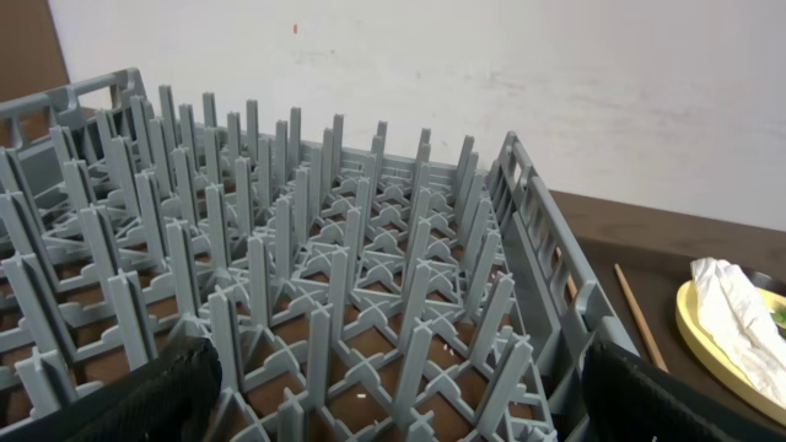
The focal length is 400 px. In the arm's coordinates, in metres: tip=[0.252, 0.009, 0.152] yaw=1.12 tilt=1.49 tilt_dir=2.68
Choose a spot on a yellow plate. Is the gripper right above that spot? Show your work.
Yellow plate: at (710, 355)
Spot straight below the gripper: below the image
Gap right in the image ≈ 0.286 m
Gap up in the image ≈ 0.159 m
Image right, in the arm's axes = (cos(yaw), sin(yaw)) = (cos(1.12), sin(1.12)) = (0.436, 0.900)
Image up, in the arm's axes = (-sin(yaw), cos(yaw)) = (-0.900, 0.436)
Move = gap right × image right + gap up × image up = 0.286 × (0.436, 0.900) + 0.159 × (-0.900, 0.436) = (-0.018, 0.327) m
New position = tip + move = (0.252, 0.009) + (-0.018, 0.327) = (0.234, 0.336) m
Distance to move = √((-0.018)² + 0.327²) = 0.327 m
Lined up (within 0.02 m)? 0.327 ≥ 0.02, so no
